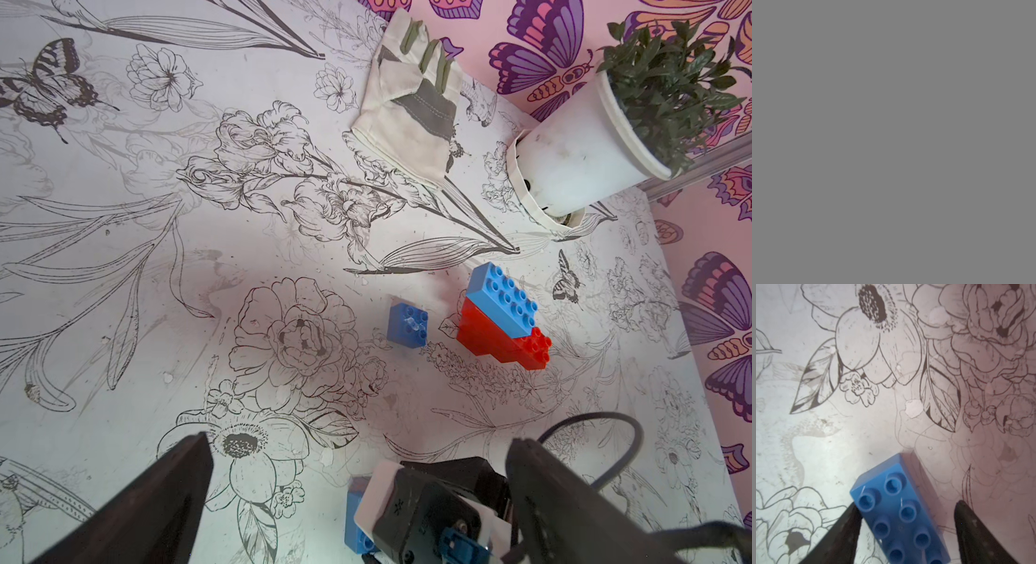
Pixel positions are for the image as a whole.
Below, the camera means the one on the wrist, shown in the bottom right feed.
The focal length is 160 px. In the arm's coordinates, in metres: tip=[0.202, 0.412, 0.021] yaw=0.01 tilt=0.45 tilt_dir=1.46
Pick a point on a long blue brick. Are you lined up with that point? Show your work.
Long blue brick: at (901, 517)
Where the gripper would land: (909, 510)
Error right in the picture ≈ -0.005 m
Error up in the picture ≈ 0.006 m (measured parallel to the ground, though from here the point appears below the landing spot)
Picture right, in the arm's axes = (cos(yaw), sin(yaw)) = (cos(0.01), sin(0.01)) = (1.000, 0.010)
Picture up, in the arm's axes = (-sin(yaw), cos(yaw)) = (-0.010, 1.000)
Move = error right · picture right + error up · picture up = -0.005 · (1.000, 0.010) + 0.006 · (-0.010, 1.000) = (-0.005, 0.006) m
New position = tip + move = (0.202, 0.412) + (-0.005, 0.006) = (0.197, 0.418) m
Length of the move = √((-0.005)² + 0.006²) = 0.008 m
Lined up (within 0.02 m)? 0.008 < 0.02, so yes
